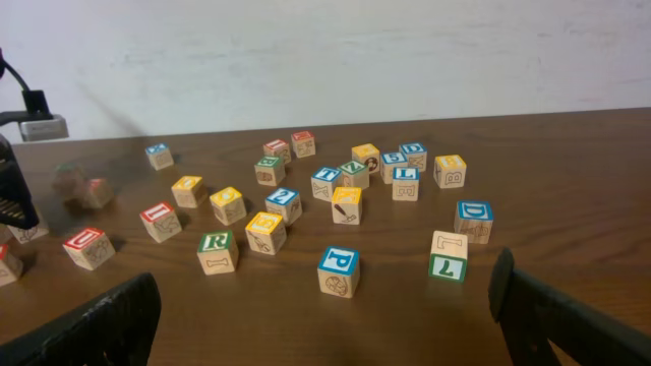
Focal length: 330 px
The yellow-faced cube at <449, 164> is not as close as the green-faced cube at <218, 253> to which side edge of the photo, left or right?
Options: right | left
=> left
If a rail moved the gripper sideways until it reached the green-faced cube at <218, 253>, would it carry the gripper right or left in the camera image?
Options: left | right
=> left
